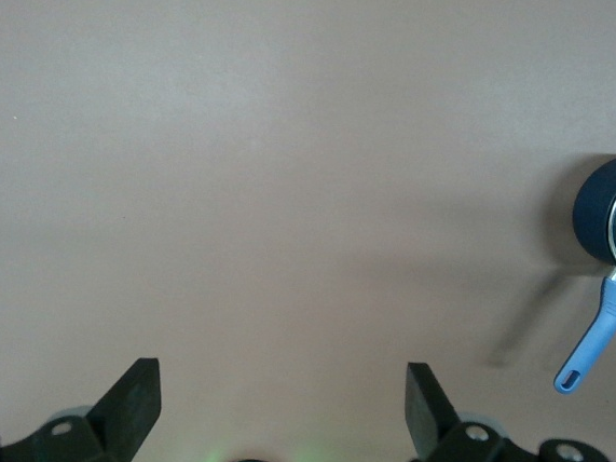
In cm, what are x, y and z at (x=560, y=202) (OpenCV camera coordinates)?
(36.1, -4.1, 59.2)

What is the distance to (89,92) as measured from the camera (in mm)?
591

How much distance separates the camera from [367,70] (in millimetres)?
567

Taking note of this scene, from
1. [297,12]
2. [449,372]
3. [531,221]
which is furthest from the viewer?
[449,372]

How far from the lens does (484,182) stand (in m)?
0.59

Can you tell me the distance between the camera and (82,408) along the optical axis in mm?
676

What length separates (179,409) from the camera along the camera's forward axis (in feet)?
2.28

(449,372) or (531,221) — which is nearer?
(531,221)

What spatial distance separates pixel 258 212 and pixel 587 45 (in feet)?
1.64

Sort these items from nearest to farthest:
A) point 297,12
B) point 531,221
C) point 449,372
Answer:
point 297,12 → point 531,221 → point 449,372

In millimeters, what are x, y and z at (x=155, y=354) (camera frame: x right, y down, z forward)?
(-245, 199, 674)

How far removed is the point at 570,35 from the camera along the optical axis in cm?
54.6

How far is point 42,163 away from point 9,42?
0.557 feet

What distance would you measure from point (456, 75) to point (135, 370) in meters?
0.56

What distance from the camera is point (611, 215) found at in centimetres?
50.6

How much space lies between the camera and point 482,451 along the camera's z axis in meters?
0.10

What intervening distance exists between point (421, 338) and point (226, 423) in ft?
1.15

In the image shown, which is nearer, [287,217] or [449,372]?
[287,217]

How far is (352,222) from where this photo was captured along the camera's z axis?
0.61 meters

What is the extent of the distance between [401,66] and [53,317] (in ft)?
2.15

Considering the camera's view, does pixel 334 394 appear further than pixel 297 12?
Yes

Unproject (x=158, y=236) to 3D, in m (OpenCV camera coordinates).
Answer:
(-0.227, 0.009, 0.632)

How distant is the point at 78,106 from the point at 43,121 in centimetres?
5.8
